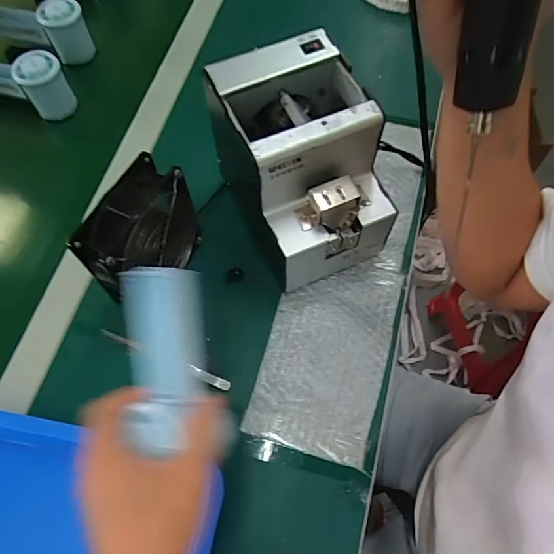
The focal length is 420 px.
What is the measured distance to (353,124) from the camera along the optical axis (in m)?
0.392

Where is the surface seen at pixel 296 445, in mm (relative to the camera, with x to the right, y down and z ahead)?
(20, 166, 391)

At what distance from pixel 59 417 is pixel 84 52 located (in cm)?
51.9

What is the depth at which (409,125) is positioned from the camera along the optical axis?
0.594m

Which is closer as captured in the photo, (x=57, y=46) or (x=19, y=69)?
(x=19, y=69)

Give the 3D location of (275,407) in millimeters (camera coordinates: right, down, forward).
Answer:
(-1, 132, 404)

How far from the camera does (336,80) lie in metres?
0.445

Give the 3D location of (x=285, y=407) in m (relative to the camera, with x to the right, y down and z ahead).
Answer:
(0.009, 0.132, 0.405)

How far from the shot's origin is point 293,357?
1.417 ft

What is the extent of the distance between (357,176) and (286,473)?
29.9cm

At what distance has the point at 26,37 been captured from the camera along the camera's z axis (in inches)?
27.40

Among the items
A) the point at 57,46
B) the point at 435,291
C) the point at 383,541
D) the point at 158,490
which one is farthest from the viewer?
the point at 435,291

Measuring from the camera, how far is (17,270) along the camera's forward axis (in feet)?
4.346

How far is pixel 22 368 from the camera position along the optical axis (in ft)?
1.753

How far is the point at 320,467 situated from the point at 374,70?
609mm

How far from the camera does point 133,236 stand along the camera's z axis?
0.394 meters

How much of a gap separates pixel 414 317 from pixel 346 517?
95.2cm

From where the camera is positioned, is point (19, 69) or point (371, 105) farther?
point (19, 69)

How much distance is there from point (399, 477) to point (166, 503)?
40.3cm

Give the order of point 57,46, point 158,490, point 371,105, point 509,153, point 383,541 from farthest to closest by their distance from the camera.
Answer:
point 57,46, point 383,541, point 371,105, point 509,153, point 158,490

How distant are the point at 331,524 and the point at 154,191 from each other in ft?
1.152

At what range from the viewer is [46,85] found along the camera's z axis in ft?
1.932
